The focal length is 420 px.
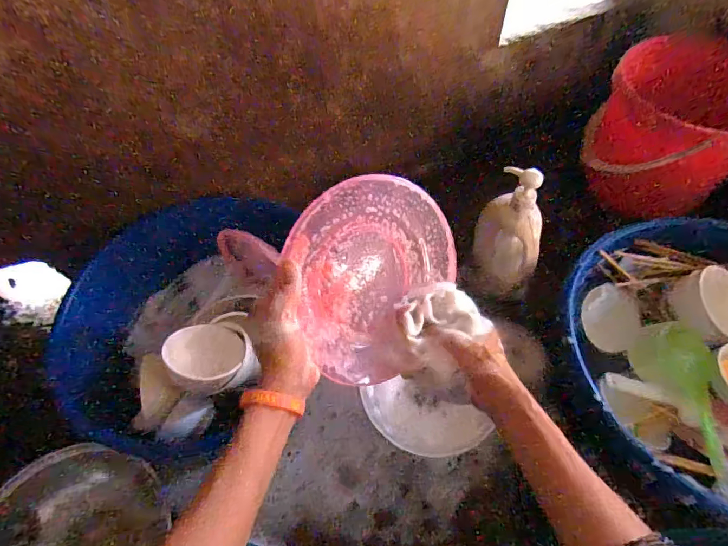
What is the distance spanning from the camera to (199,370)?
25.42 inches

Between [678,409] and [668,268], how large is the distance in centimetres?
21.9

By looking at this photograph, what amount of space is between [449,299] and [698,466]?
38.8 centimetres

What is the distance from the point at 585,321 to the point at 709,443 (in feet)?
0.69

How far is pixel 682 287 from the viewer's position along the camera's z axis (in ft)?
2.12

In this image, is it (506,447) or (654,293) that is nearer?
(506,447)

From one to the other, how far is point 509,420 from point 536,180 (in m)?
0.38

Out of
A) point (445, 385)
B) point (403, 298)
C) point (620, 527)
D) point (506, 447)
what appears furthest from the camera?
point (403, 298)

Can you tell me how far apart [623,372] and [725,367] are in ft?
0.42

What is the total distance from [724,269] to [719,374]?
6.55 inches

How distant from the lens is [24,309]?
84.5 centimetres

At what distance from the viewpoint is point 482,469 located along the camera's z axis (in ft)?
1.34

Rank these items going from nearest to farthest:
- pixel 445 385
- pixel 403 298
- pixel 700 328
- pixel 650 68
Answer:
pixel 445 385 < pixel 403 298 < pixel 700 328 < pixel 650 68

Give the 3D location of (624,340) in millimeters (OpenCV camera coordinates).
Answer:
(394, 103, 636)

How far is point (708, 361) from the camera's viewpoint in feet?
1.96

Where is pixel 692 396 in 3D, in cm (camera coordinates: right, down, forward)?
(45.4, 17.0, 58.2)

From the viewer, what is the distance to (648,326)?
0.65 m

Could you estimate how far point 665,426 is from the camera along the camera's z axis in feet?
1.89

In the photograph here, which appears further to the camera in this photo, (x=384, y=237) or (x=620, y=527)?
(x=384, y=237)

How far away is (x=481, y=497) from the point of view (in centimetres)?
39.7

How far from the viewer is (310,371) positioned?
40.0 cm

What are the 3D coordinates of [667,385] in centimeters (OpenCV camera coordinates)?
(43.2, 16.0, 60.0)

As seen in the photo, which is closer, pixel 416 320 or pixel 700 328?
pixel 416 320
